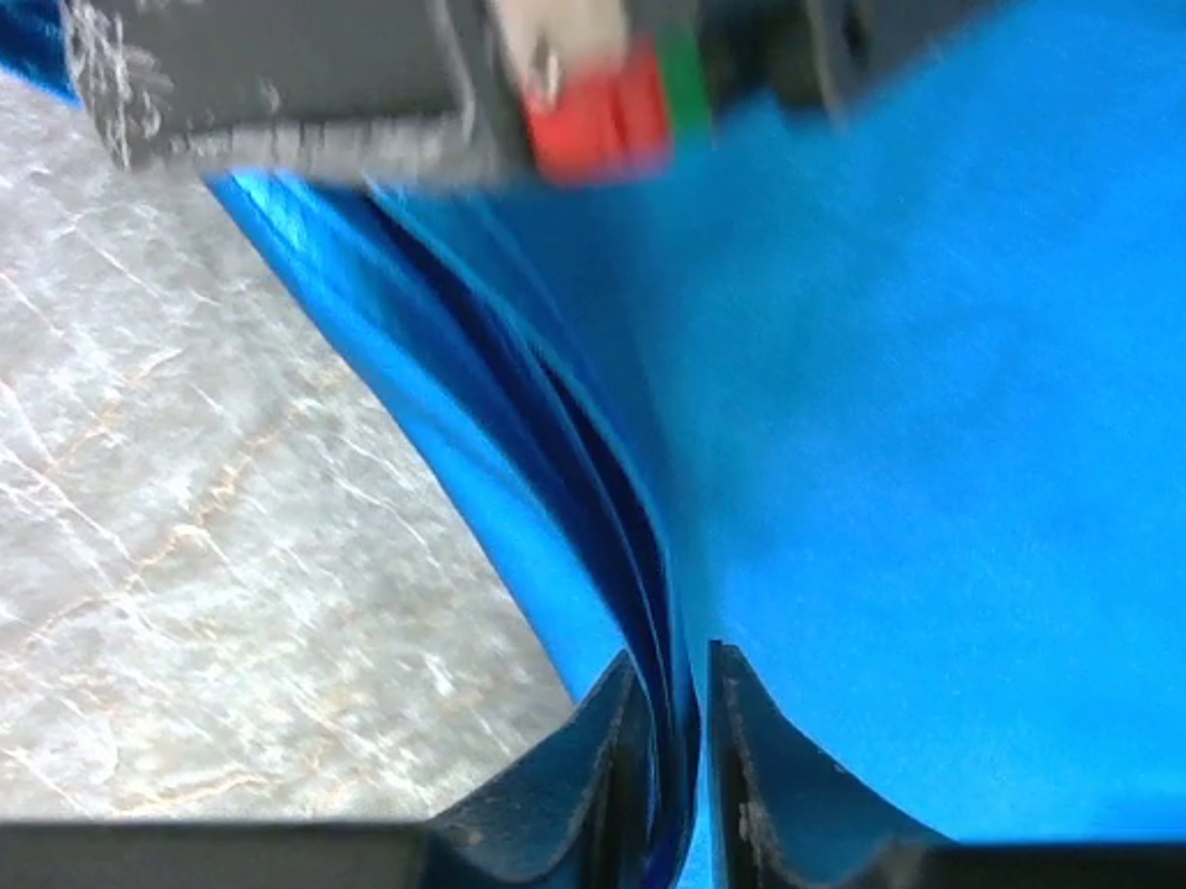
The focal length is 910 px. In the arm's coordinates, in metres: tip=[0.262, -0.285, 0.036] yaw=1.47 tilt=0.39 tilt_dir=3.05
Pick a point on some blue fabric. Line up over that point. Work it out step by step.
Blue fabric: pixel (984, 404)
Where the gripper would land: (679, 607)
Gap right in the image ≈ 0.053 m
Gap up in the image ≈ 0.036 m
Image right, in the arm's axes = (cos(yaw), sin(yaw)) = (cos(1.47), sin(1.47)) = (0.101, 0.995)
Image up, in the arm's axes = (-sin(yaw), cos(yaw)) = (-0.995, 0.101)
Move = gap right · image right + gap up · image up = 0.053 · (0.101, 0.995) + 0.036 · (-0.995, 0.101) = (-0.030, 0.056) m
Target = tip + move = (0.262, -0.285) + (-0.030, 0.056) = (0.232, -0.229) m
Length of the move = √((-0.030)² + 0.056²) = 0.064 m
Lined up to begin with (within 0.02 m)? 0.064 ≥ 0.02, so no
